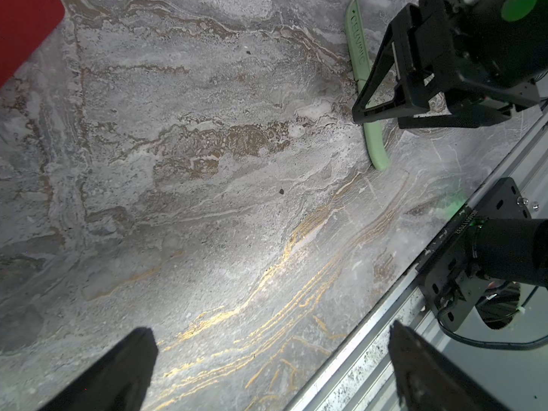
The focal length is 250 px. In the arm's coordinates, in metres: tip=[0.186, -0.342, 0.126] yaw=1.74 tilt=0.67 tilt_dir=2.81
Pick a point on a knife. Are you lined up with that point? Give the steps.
Knife: at (376, 146)
Going straight down, the gripper lands at: (223, 282)
Gap right in the image ≈ 0.150 m
Gap up in the image ≈ 0.117 m
Image right, in the arm's axes = (cos(yaw), sin(yaw)) = (cos(1.74), sin(1.74)) = (-0.168, 0.986)
Image up, in the arm's axes = (-sin(yaw), cos(yaw)) = (-0.986, -0.168)
Move = gap right × image right + gap up × image up = 0.150 × (-0.168, 0.986) + 0.117 × (-0.986, -0.168) = (-0.141, 0.128) m
Target = tip + move = (0.186, -0.342) + (-0.141, 0.128) = (0.045, -0.214) m
Length of the move = √((-0.141)² + 0.128²) = 0.190 m
Lined up (within 0.02 m)? 0.190 ≥ 0.02, so no
